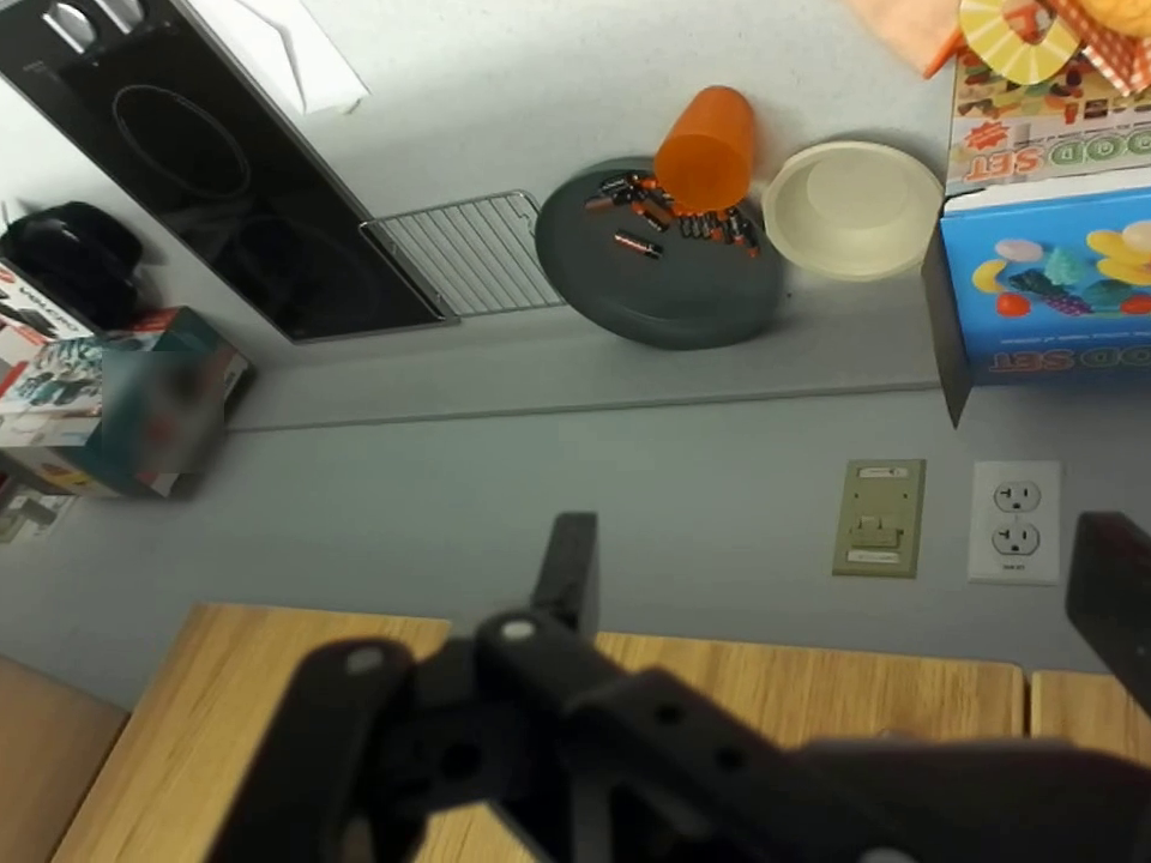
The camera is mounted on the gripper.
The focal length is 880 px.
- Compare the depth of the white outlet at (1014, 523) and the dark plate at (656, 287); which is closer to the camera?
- The white outlet.
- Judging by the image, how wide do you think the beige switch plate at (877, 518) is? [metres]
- 0.070 metres.
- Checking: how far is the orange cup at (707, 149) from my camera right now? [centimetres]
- 68.5 centimetres.
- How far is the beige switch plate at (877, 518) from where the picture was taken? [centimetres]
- 76.7 centimetres.
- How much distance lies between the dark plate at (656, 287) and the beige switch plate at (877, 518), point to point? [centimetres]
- 34.3 centimetres.
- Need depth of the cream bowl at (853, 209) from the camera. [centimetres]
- 79.9 centimetres.
